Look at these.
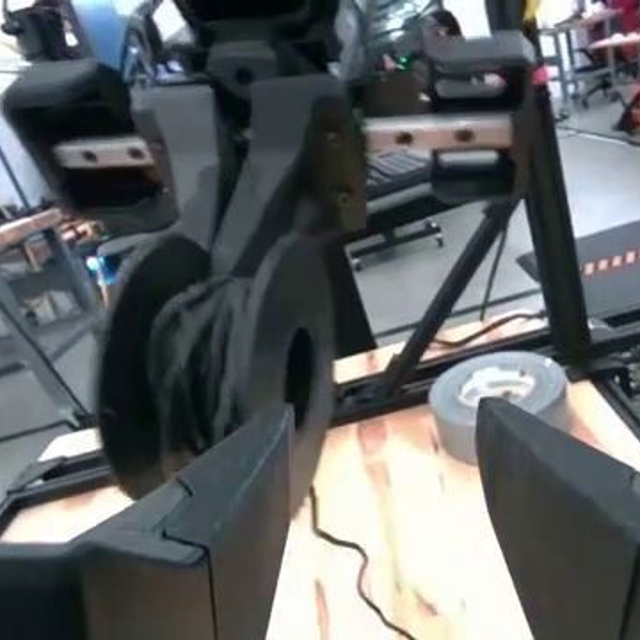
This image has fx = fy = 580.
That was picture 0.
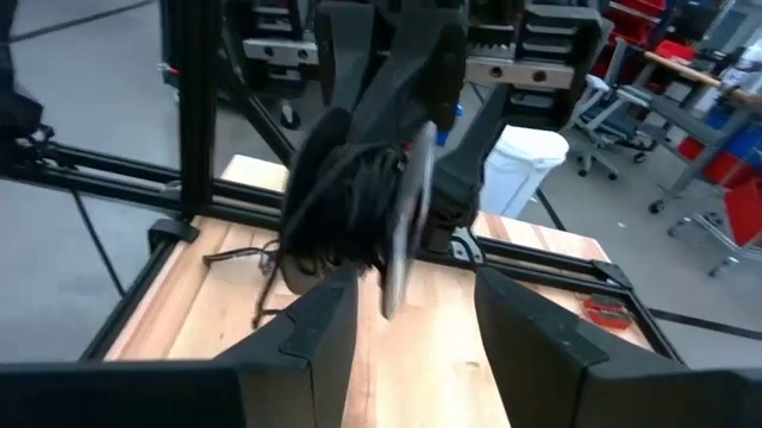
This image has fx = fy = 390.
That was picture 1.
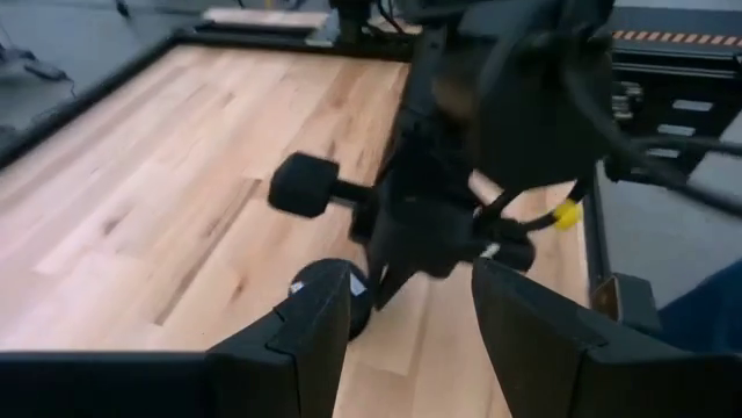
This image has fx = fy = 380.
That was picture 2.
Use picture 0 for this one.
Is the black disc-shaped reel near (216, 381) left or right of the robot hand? The black disc-shaped reel near (216, 381)? left.
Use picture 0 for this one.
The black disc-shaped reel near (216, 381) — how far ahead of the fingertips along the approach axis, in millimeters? 20mm forward.
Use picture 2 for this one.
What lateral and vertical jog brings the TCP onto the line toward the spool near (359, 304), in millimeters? Shift it 22mm left and 116mm down.
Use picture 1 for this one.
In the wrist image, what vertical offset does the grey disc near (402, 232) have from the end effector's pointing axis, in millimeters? You need 7mm up.
